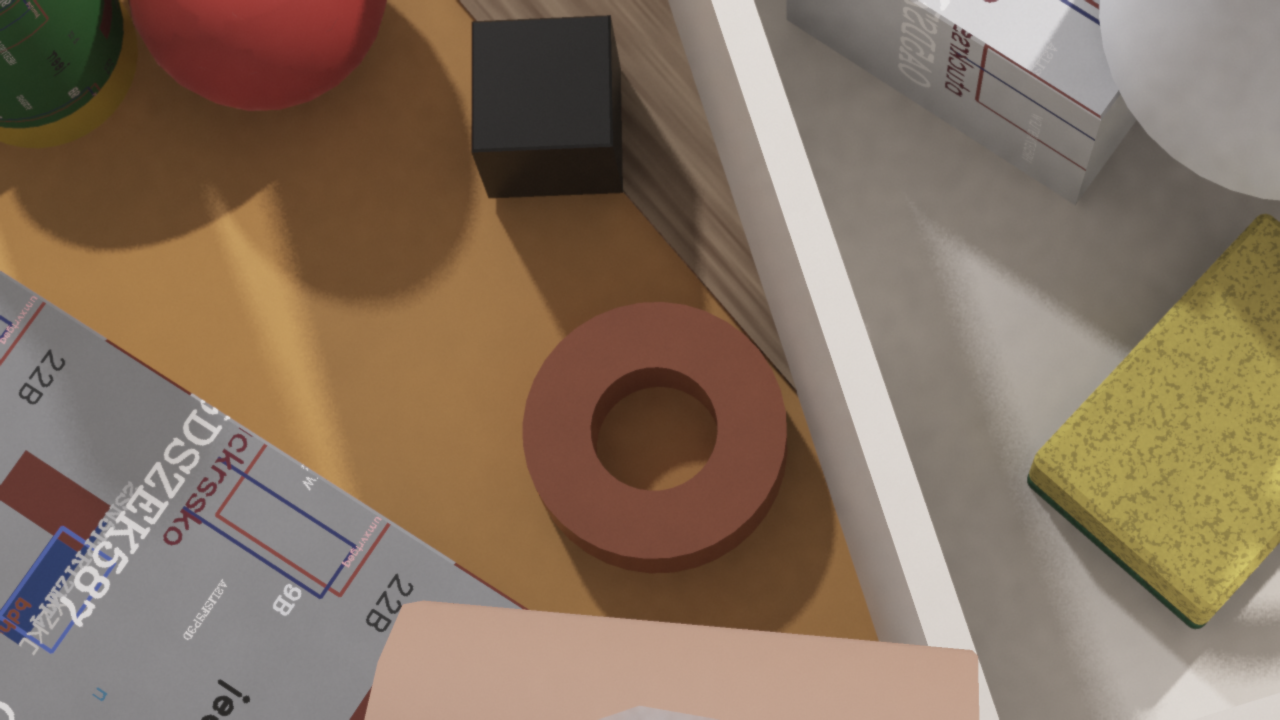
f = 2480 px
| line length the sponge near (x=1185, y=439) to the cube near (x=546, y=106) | 179 mm |
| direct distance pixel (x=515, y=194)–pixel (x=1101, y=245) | 154 mm |
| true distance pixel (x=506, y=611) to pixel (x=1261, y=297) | 265 mm |
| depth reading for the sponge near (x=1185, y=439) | 603 mm |
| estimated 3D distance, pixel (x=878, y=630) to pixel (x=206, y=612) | 164 mm |
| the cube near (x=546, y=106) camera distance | 626 mm |
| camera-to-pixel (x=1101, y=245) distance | 644 mm |
